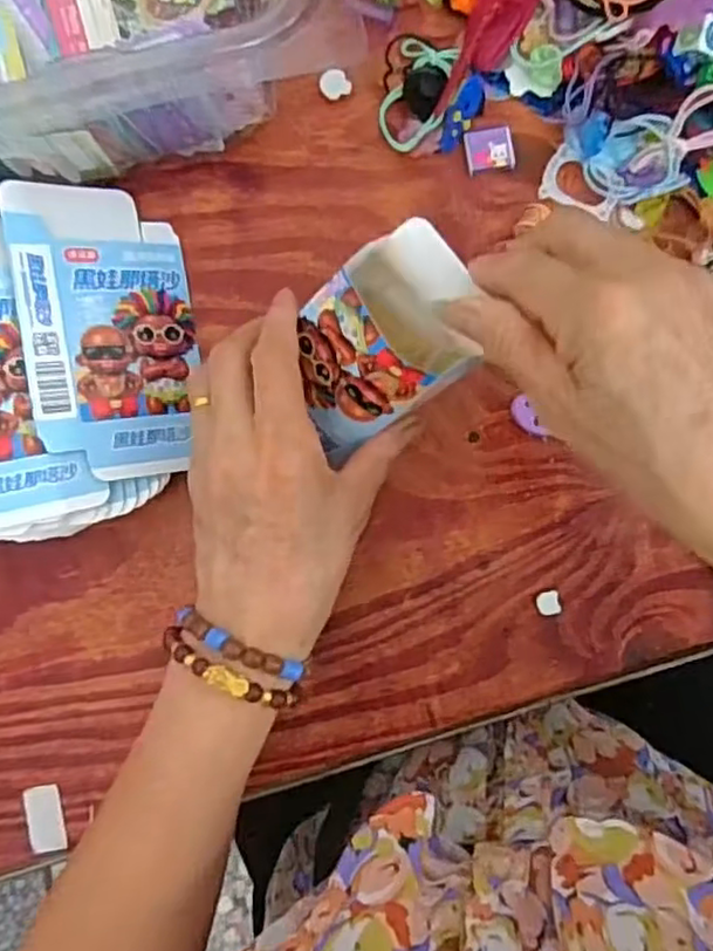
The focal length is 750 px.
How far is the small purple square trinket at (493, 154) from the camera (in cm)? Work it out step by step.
Edge pixels: (464, 154), (514, 145)
Physical span ≈ 2.8 cm
Span in the image = √((514 - 464)² + (154 - 145)²) = 51 px
Distance = focal length · physical span / span in the image = 750 · 2.8 / 51 = 41.2 cm
